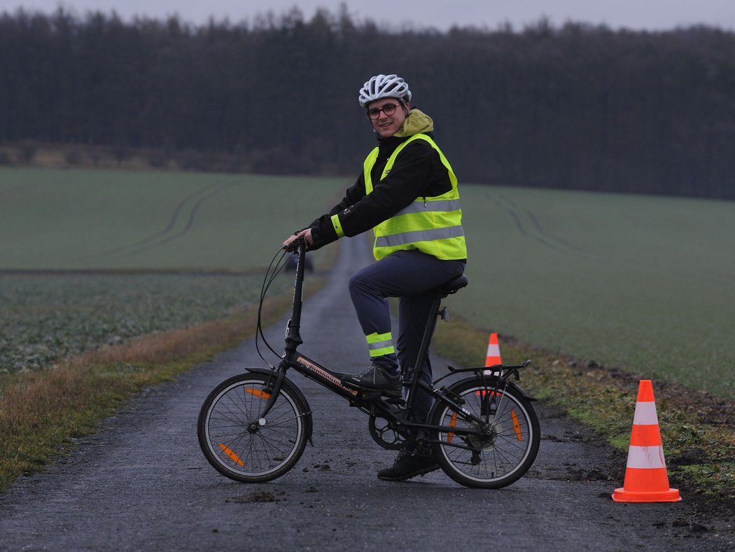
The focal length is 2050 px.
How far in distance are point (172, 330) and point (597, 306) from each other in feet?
98.7

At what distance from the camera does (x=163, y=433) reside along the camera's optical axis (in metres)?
16.2

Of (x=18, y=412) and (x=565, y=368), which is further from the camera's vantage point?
(x=565, y=368)

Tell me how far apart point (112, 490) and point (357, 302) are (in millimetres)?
1888

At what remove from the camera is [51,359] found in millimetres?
27891

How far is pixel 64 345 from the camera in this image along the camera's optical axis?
32312 millimetres

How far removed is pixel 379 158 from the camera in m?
12.7

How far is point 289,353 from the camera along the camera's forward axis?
1263 centimetres

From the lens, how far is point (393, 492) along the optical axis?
1191 centimetres

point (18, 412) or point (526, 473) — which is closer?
point (526, 473)

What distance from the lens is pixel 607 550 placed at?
9.41 meters

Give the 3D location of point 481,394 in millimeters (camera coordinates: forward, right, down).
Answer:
(12797, 716, 742)

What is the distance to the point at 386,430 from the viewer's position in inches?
497

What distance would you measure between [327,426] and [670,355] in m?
18.6

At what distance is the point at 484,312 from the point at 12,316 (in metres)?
15.4

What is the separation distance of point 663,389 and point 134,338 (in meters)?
14.2

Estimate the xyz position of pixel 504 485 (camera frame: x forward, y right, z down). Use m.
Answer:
(12.63, 0.85, 1.29)

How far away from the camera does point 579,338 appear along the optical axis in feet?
140

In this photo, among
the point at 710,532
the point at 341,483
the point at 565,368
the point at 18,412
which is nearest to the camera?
the point at 710,532

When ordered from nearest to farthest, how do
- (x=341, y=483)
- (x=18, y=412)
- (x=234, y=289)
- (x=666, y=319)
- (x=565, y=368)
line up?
1. (x=341, y=483)
2. (x=18, y=412)
3. (x=565, y=368)
4. (x=666, y=319)
5. (x=234, y=289)

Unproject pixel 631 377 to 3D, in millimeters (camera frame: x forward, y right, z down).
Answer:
(26344, 3404, 1312)

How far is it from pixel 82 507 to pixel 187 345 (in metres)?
21.1
